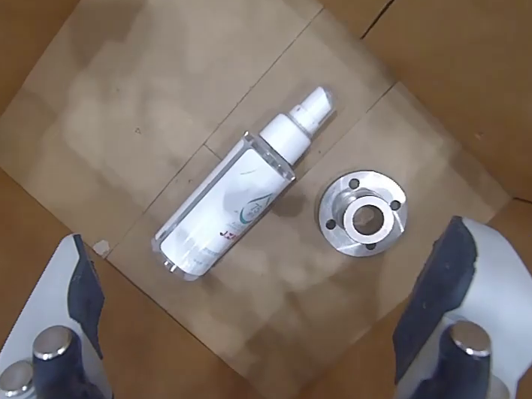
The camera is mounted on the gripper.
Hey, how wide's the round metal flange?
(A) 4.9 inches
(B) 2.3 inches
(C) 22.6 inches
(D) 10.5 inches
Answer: (B) 2.3 inches
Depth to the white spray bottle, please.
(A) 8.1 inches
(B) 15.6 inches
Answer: (A) 8.1 inches
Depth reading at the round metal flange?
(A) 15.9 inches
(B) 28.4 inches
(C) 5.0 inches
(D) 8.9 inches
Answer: (D) 8.9 inches
